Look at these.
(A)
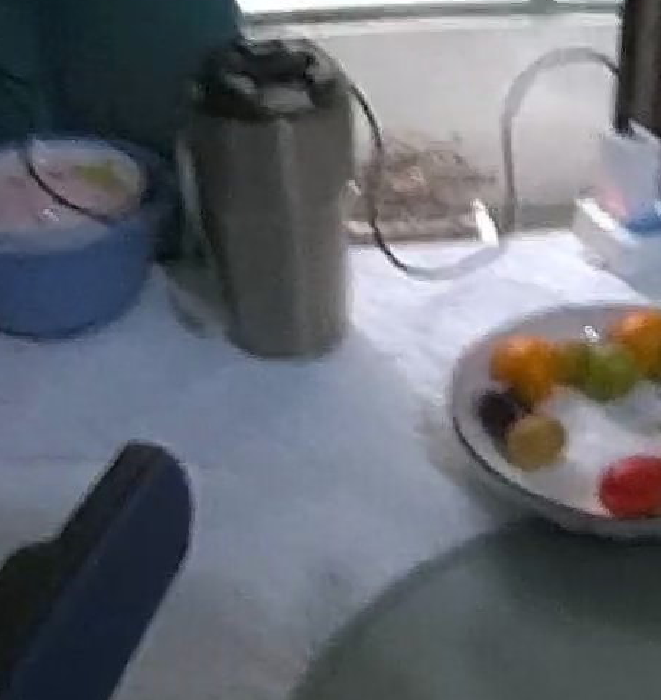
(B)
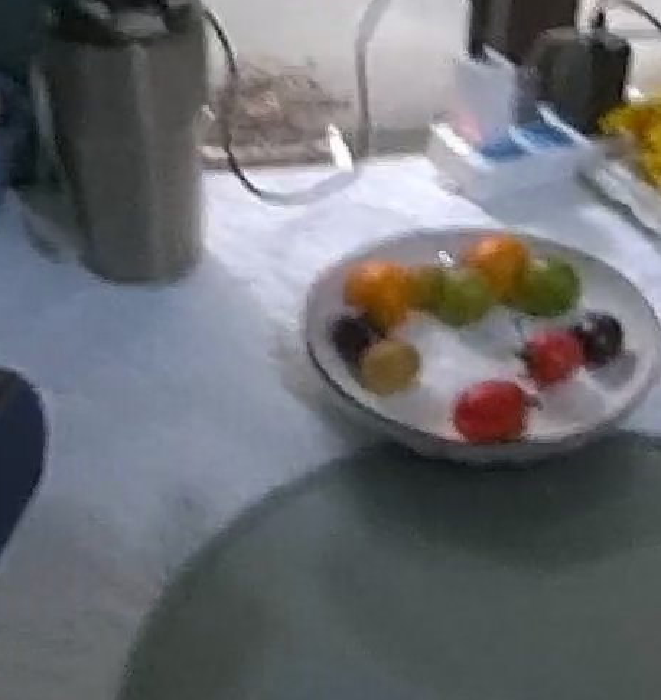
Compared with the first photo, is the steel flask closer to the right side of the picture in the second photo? no
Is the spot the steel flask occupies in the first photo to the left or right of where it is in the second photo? right
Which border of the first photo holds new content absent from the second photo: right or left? left
